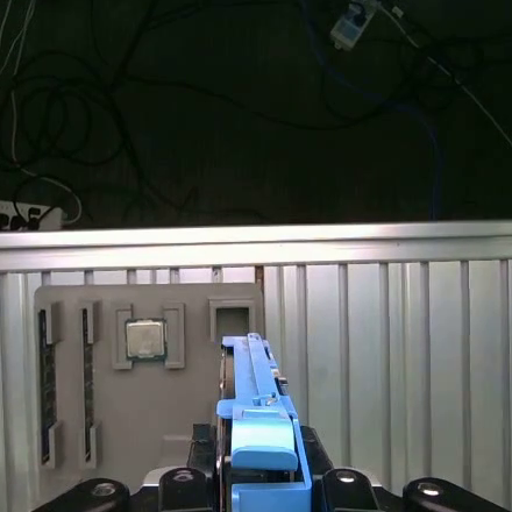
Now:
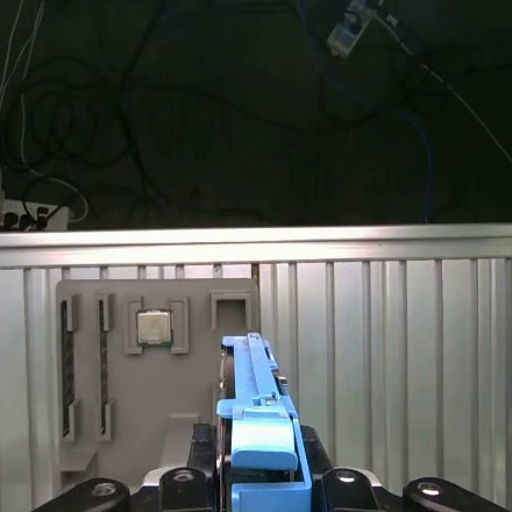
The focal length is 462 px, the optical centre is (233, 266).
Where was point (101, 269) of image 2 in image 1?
[86, 273]
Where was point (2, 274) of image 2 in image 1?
out of view
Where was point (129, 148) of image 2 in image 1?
[125, 146]
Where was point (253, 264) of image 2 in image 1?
[256, 267]
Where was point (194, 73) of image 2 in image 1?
[192, 68]
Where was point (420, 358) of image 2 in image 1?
[444, 372]
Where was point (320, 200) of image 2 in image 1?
[324, 199]
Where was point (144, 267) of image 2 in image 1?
[134, 270]
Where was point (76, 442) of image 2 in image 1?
[57, 470]
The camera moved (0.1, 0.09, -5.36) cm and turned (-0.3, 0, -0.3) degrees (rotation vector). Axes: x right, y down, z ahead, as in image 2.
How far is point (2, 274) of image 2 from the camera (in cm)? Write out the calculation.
Match in image 1: out of view, so can't triangulate
Depth ≈ 47.4 cm
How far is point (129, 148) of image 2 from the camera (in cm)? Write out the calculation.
Match in image 1: (125, 146)
Lens distortion: small
With the camera's turn undone = (125, 146) rotated by (0.3, 0, 0.3) degrees = (125, 143)
Shift in y = 143 - 148 = -5 px, too small to triangulate
Depth ≈ 129.1 cm
